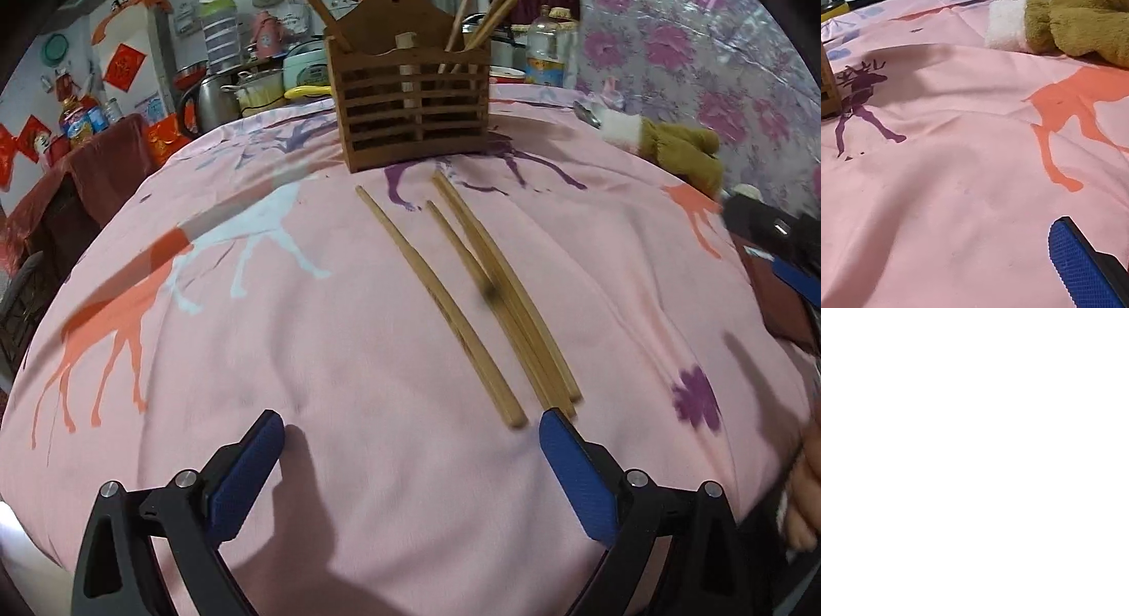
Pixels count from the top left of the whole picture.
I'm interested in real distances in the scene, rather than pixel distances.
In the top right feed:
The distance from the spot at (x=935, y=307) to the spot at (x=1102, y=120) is 184mm.
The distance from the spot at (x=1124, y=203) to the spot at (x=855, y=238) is 172mm.
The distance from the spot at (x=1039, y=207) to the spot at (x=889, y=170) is 115mm.
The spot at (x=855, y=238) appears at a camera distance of 189mm.
